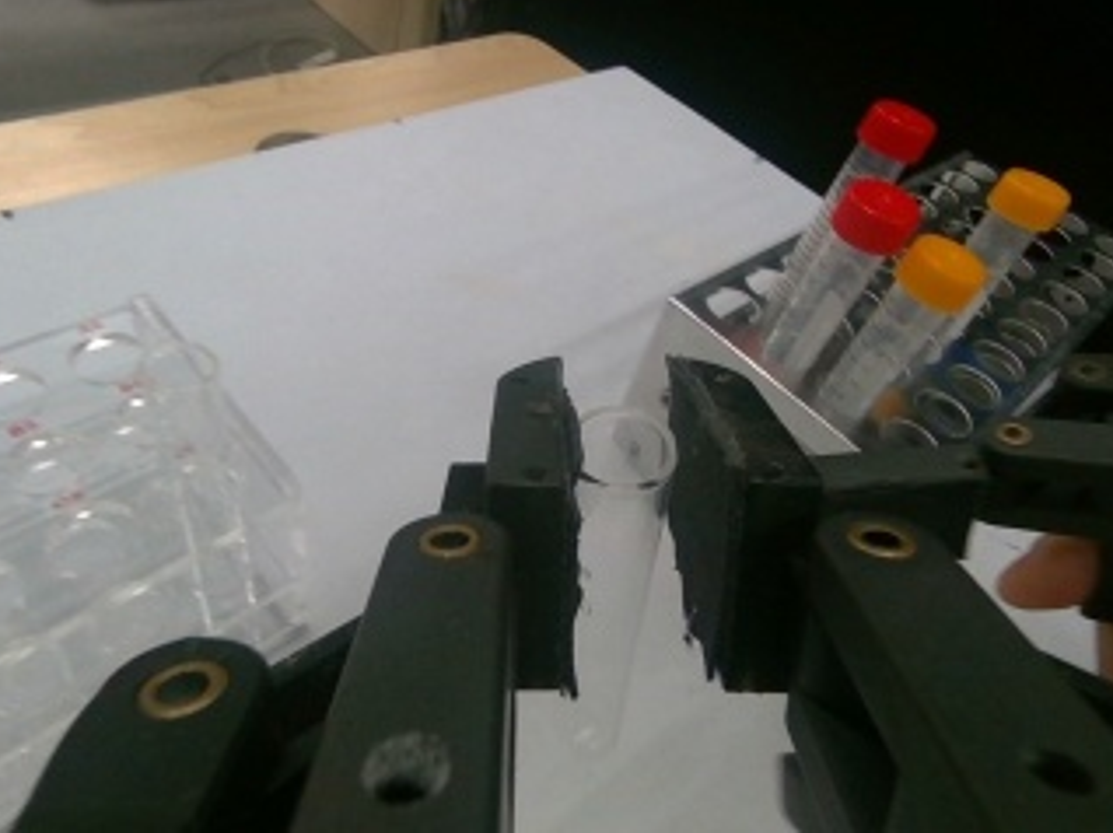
Do you know how wide the red cap seen at (876,215) is? No need to be exact. Answer: 2 centimeters
